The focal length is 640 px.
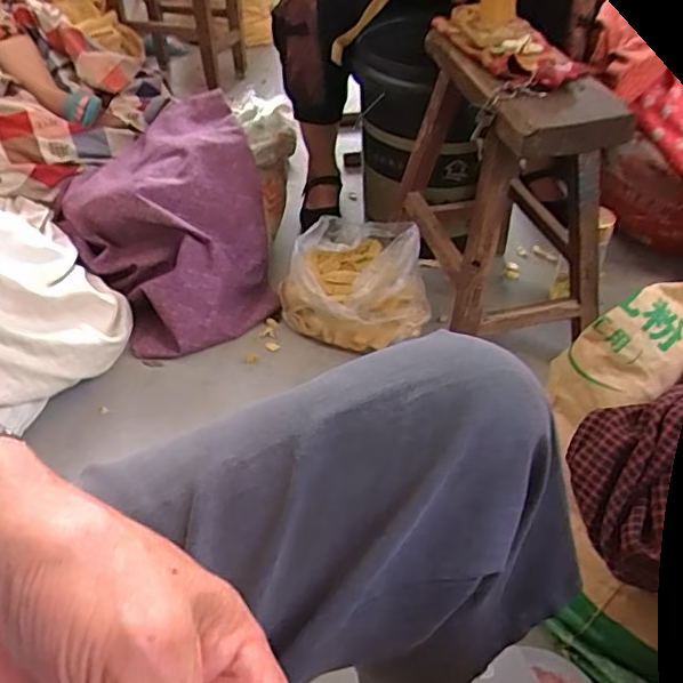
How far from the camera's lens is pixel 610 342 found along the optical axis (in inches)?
26.68

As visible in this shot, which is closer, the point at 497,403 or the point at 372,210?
the point at 497,403

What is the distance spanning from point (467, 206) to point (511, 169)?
393mm

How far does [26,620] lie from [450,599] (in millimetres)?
227

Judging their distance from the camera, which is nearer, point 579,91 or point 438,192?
point 579,91

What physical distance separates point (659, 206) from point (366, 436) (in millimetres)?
1073

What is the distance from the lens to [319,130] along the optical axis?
128.6 cm

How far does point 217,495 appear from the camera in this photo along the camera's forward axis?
0.322 meters

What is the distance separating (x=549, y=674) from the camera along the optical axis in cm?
66.3

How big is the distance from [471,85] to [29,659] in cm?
87.7

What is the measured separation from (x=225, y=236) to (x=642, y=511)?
81.2cm

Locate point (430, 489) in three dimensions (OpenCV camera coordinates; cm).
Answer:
(4.6, 7.6, 32.9)

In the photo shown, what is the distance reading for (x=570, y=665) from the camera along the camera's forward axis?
0.676 m

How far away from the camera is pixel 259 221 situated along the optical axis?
118.4 centimetres

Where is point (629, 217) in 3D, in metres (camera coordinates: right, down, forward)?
(0.569, -0.244, 1.263)

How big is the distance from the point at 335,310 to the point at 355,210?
0.465 m

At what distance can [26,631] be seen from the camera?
179mm

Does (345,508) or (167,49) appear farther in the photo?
(167,49)

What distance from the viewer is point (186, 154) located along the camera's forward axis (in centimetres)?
117.4

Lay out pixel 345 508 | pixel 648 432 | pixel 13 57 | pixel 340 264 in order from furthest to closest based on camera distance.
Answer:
pixel 13 57 > pixel 340 264 > pixel 648 432 > pixel 345 508

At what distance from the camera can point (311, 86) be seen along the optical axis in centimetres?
122.9

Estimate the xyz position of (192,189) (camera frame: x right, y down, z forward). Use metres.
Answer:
(-0.263, -0.269, 1.130)

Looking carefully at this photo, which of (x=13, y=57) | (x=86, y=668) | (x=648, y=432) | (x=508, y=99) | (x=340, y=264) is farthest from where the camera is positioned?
(x=13, y=57)
